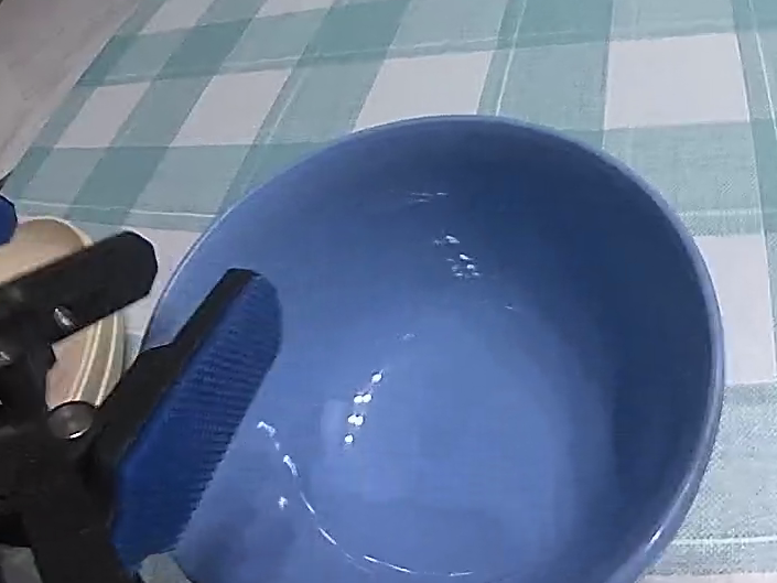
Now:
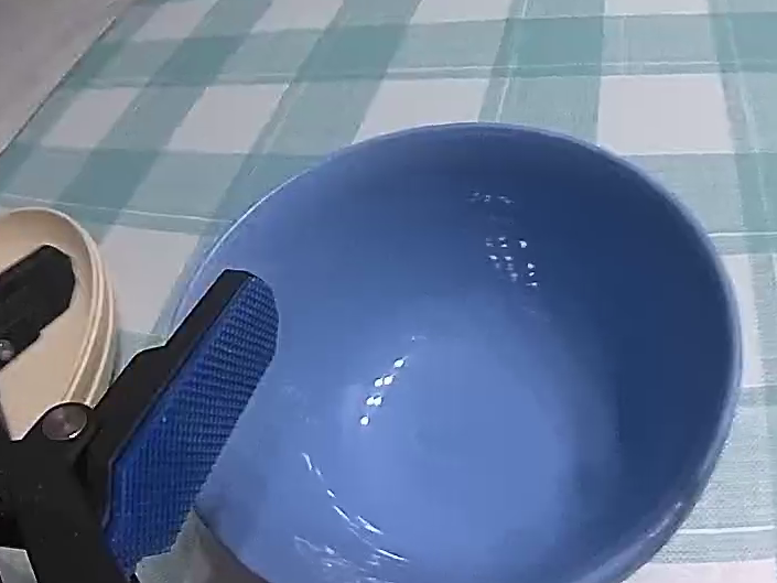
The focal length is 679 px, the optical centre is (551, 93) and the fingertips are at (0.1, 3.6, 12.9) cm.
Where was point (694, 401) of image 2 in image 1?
[678, 409]
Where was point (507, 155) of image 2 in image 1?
[490, 150]
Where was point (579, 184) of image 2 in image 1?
[562, 178]
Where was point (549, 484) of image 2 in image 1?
[543, 490]
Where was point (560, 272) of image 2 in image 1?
[547, 269]
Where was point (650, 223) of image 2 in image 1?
[633, 219]
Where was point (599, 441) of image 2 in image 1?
[591, 447]
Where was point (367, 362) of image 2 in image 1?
[359, 357]
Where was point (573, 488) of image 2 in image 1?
[566, 496]
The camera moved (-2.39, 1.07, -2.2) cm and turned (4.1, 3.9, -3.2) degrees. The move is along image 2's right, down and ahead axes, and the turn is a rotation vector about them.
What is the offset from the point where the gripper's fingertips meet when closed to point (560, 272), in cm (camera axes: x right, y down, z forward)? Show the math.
Match in image 1: (547, 269)
Lens distortion: small
With the camera's turn undone = (547, 269) rotated by (-4.1, -3.9, 3.2) degrees = (489, 321)
Disparity in x = 489 - 560 = -71 px
Pixels from centre = 489 - 551 = -62 px
Depth = (focal length * move right - pixels from centre * move ahead) / disparity = (679 * (-2.39) - (-62) * (-2.2)) / (-71) = (-1622.81 - 136.4) / (-71) = -1759.21 / (-71) = 24.8 cm
Right of the camera ≈ 0.3 cm
Down from the camera ≈ 6.7 cm
From the fingertips = (right, down, depth) - fingertips = (0.3, 6.7, 24.8) - (0.1, 3.6, 12.9) = (0.2, 3.1, 11.9) cm
If I closed now, would that point be between the fingertips? no
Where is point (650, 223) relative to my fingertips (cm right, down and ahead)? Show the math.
Match in image 1: (633, 219)
Lens distortion: small
With the camera's turn undone = (633, 219) rotated by (-4.1, -3.9, 3.2) degrees = (579, 272)
Disparity in x = 579 - 650 = -71 px
Pixels from centre = 579 - 551 = 28 px
Depth = (focal length * move right - pixels from centre * move ahead) / disparity = (679 * (-2.39) - 28 * (-2.2)) / (-71) = (-1622.81 - (-61.6)) / (-71) = -1561.21 / (-71) = 22.0 cm
Right of the camera = (x - centre x) * depth / focal length = (650 - 551) * 22.0 / 679 = 3.2 cm
Down from the camera = (y - centre y) * depth / focal length = (223 - 93) * 22.0 / 679 = 4.2 cm
From the fingertips = (right, down, depth) - fingertips = (3.2, 4.2, 22.0) - (0.1, 3.6, 12.9) = (3.1, 0.6, 9.1) cm
If I closed now, would that point be between the fingertips? no
